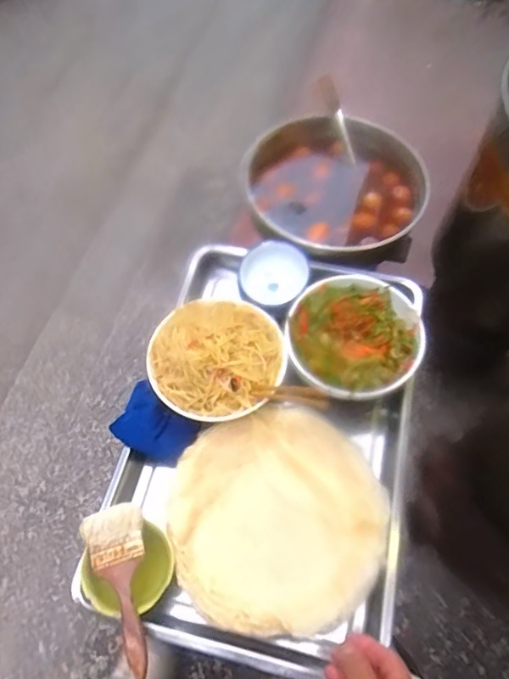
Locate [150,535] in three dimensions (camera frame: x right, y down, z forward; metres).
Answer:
(-0.133, 0.251, 0.638)

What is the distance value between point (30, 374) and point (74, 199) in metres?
0.78

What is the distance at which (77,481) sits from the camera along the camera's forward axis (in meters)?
1.21

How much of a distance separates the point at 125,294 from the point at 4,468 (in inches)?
23.48

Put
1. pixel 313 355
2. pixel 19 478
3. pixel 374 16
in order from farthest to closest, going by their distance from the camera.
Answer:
pixel 374 16 > pixel 19 478 > pixel 313 355

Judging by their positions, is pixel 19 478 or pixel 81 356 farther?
pixel 81 356

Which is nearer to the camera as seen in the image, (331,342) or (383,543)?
(383,543)

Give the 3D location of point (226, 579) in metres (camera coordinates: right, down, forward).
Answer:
(-0.036, 0.303, 0.633)

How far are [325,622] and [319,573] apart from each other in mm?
55

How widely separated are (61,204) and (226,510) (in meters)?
1.62

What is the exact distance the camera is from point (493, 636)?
37.15 inches

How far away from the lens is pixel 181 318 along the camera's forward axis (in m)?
0.73

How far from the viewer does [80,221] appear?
186.2 cm

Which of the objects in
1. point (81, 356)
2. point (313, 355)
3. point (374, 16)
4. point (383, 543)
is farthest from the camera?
point (374, 16)

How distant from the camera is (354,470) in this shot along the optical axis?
2.253 ft

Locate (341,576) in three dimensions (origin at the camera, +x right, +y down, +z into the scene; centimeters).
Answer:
(10.8, 29.6, 62.4)

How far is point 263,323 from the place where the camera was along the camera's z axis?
2.479 ft

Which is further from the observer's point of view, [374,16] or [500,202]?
[374,16]

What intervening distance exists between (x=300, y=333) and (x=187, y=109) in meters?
1.65

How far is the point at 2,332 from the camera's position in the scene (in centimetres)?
161.5

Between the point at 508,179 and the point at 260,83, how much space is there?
4.968ft

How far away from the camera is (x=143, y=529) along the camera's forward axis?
2.096 feet

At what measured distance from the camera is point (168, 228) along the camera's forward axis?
163.3 centimetres
